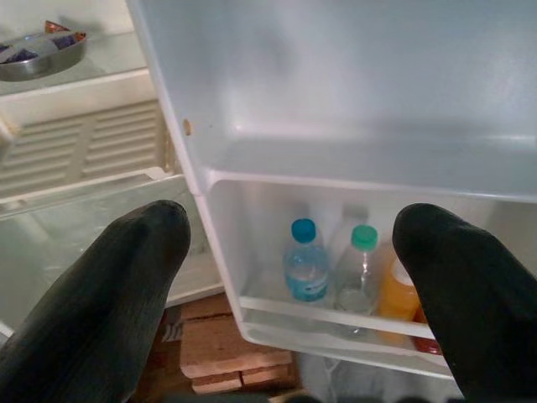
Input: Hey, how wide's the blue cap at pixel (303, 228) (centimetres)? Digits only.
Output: 3.0
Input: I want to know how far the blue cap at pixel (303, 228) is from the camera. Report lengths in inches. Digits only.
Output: 16.4
